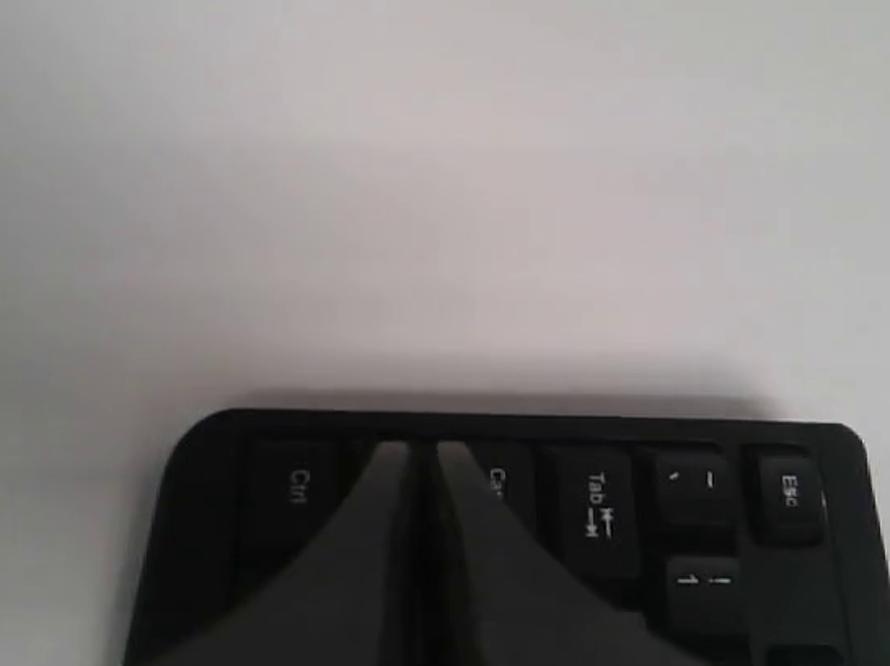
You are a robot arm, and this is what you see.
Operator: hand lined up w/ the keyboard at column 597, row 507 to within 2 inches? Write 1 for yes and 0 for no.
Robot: 1
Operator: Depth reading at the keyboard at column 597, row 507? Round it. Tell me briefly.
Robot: Around 6 inches.
